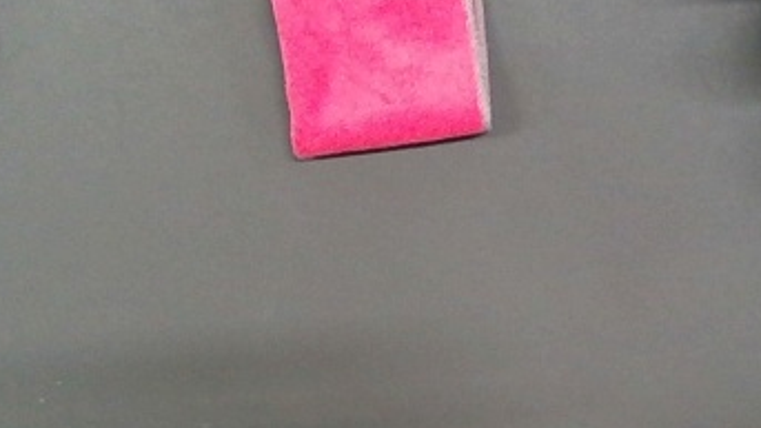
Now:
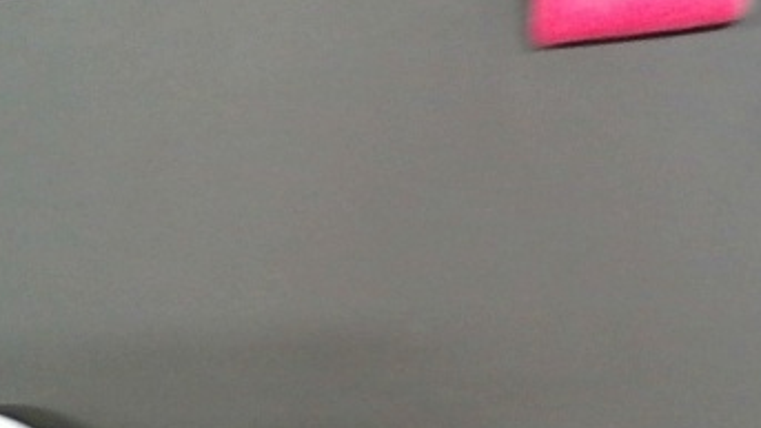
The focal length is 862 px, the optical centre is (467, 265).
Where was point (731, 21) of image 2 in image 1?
[478, 132]
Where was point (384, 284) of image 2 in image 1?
[166, 390]
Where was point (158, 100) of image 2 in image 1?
out of view
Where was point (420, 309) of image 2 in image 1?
[203, 412]
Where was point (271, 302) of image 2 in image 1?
[54, 411]
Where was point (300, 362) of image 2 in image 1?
out of view
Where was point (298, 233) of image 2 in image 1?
[77, 343]
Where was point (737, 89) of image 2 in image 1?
[490, 195]
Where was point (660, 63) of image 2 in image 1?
[416, 172]
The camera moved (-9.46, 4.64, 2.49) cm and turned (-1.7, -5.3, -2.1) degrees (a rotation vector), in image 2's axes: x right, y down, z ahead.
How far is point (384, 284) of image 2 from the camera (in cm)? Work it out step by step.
Same point in image 1: (166, 390)
Lens distortion: small
Without the rotation = (166, 390) rotated by (1.7, 5.3, 2.1) degrees = (250, 352)
Shift in x = 250 - 384 = -134 px
Pixels from centre = 250 - 467 = -217 px
Depth = (focal length × move right - pixels from centre × move ahead) / shift = (862 × (-9.46) - (-217) × 2.49) / (-134) = (-8154.52 - (-540.33)) / (-134) = -7614.19 / (-134) = 56.8 cm
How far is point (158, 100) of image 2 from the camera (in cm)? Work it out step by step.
Same point in image 1: out of view, so can't triangulate
Estimated depth ≈ 55.0 cm
